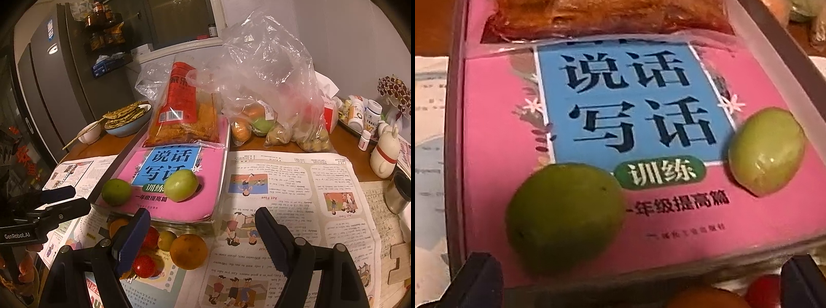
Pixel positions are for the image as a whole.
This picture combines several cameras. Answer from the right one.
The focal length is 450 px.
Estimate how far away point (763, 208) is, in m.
0.23
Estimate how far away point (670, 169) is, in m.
0.24
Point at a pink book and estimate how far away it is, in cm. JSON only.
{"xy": [655, 145], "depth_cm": 25.4}
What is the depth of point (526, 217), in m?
0.17
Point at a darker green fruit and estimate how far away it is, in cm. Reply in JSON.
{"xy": [565, 218], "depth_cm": 17.1}
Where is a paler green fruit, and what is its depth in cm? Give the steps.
Location: (766, 149)
Edge pixels: (741, 186), (793, 116)
Span in the image = √((793 − 741)² + (186 − 116)²) = 87 px
Physical span ≈ 4.7 cm
Distance from the camera = focal length × physical span ÷ span in the image = 450 × 4.7 ÷ 87 = 24.3 cm
